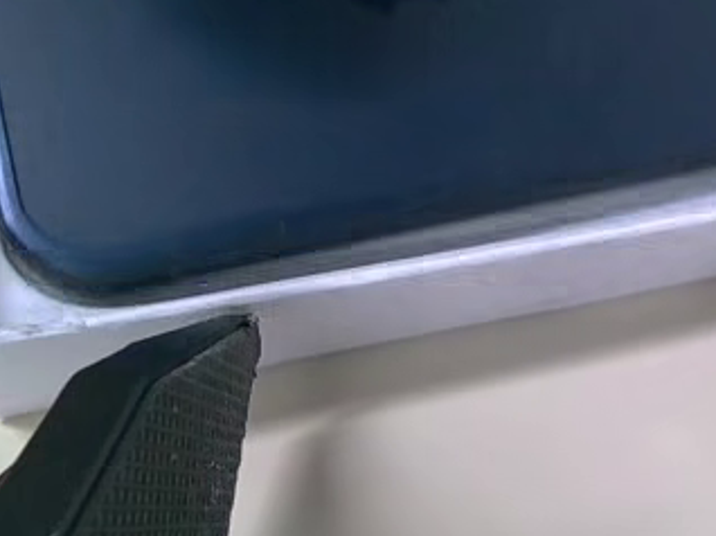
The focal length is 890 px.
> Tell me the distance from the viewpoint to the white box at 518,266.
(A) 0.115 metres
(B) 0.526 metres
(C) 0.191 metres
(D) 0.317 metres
A
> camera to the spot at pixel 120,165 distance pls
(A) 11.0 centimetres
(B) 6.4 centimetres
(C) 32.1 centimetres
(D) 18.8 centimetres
A
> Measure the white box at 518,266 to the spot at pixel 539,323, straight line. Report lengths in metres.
0.020 metres
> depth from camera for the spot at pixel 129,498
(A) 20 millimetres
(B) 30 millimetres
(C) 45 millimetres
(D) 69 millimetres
D
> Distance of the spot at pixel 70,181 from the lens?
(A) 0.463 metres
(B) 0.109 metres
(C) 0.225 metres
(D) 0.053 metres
B
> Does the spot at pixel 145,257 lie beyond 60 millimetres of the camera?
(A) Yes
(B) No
A
